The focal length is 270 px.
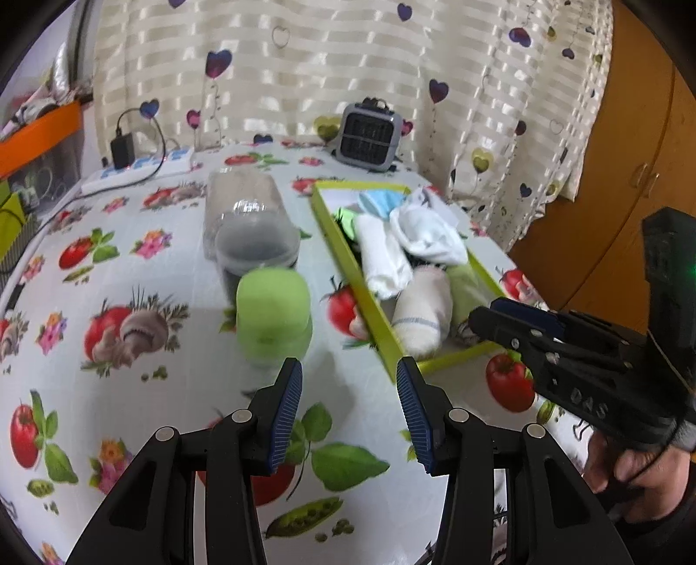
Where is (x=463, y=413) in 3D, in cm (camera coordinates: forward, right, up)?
(7.5, 3.8, -3.9)

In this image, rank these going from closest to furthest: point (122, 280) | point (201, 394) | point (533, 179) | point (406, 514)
point (406, 514) < point (201, 394) < point (122, 280) < point (533, 179)

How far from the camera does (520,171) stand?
702 mm

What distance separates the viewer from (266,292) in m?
0.163

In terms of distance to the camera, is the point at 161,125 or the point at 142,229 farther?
the point at 161,125

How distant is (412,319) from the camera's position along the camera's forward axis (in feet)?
0.626

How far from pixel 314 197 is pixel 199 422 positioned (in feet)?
0.949

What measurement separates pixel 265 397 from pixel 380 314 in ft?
0.420

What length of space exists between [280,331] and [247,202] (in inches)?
5.31

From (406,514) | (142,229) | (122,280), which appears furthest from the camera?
(142,229)

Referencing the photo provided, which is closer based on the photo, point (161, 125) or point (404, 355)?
point (404, 355)

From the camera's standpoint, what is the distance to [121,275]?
21.4 centimetres

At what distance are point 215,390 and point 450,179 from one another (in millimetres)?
656

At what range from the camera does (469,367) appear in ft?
0.733

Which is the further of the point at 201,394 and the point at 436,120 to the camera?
the point at 436,120

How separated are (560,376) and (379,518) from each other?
0.456 feet

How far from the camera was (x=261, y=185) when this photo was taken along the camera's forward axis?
0.842 feet

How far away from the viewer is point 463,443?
63 millimetres

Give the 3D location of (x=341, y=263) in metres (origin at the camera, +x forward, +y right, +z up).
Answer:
(0.263, -0.005, 0.031)

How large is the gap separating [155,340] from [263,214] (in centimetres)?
14.5

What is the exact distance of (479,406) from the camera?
19.7 centimetres

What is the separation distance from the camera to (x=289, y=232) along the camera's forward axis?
210 mm

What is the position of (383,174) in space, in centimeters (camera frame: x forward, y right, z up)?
(50.6, 7.3, 24.8)
